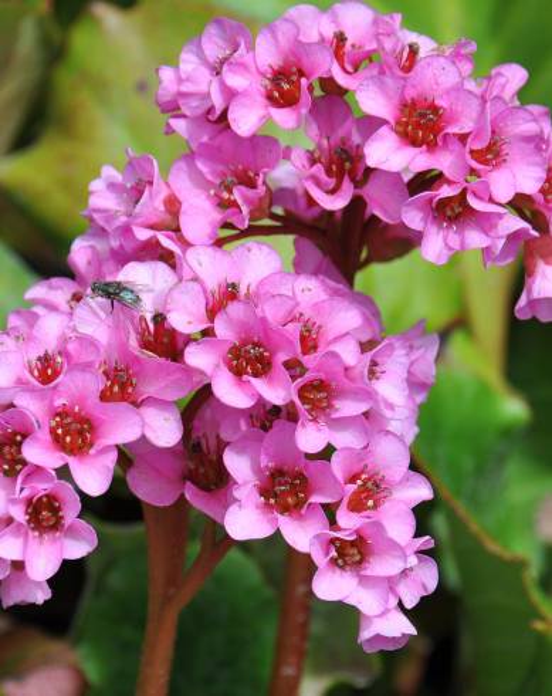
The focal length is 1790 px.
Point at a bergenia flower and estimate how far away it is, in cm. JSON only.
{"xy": [277, 487], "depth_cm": 28.3}
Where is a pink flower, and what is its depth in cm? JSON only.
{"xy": [464, 223], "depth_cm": 28.9}
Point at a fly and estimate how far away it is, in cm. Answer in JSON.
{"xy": [117, 293], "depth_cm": 28.3}
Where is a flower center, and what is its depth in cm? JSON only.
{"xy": [71, 431], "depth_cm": 27.5}
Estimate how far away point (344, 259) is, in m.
0.31
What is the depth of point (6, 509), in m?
0.28
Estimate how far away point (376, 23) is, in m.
0.30
